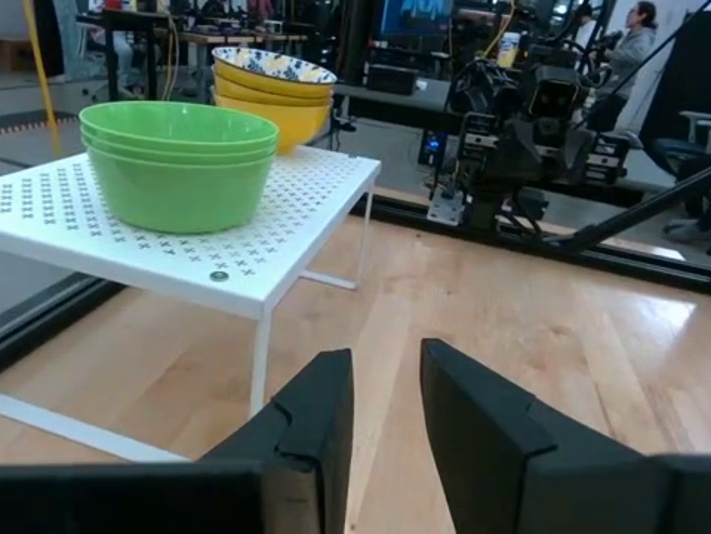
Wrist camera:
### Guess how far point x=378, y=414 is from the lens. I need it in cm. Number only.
39.8

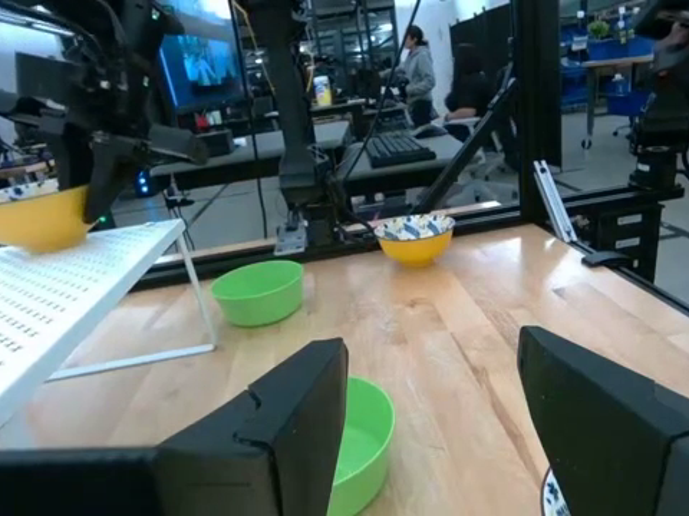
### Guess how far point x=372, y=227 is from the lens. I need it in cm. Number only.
80.8

